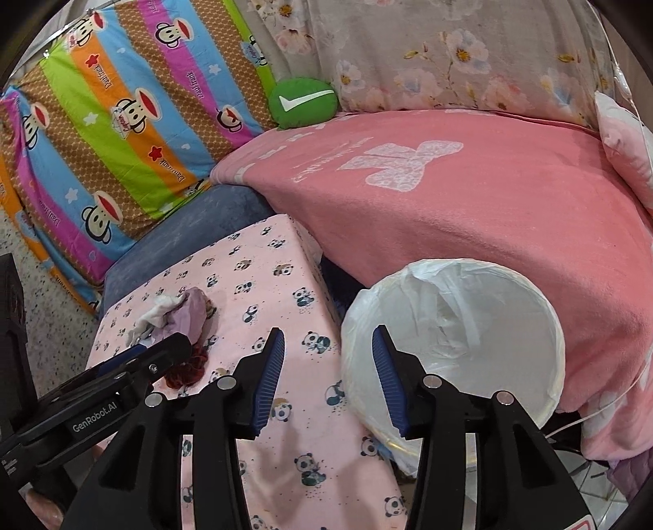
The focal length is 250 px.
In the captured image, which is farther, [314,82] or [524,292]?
[314,82]

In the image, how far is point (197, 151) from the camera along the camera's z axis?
91.8 centimetres

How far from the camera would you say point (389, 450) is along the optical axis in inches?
6.73

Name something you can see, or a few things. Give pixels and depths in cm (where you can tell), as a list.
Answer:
- table [286,481]: 18.0 cm
- white-lined trash bin [453,338]: 37.4 cm
- striped monkey-print cover [123,122]

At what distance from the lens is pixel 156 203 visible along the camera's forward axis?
878 mm

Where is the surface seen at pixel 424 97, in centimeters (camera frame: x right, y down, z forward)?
(37.4, -68.9, 75.4)

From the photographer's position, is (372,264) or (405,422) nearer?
(405,422)

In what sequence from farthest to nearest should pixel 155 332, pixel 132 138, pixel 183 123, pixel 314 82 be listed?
pixel 314 82
pixel 183 123
pixel 132 138
pixel 155 332

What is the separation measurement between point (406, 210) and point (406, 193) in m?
0.034

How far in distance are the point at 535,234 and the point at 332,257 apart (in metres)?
0.467

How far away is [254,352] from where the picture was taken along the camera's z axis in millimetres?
304

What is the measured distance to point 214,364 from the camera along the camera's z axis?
30.7 cm

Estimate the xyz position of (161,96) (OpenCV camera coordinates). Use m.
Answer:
(-0.682, -0.731, 0.668)

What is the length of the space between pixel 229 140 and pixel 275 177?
60.3cm

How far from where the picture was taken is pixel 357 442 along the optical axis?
0.194m

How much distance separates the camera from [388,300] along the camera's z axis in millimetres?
305

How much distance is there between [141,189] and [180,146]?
0.249m

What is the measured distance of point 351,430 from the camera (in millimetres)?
204
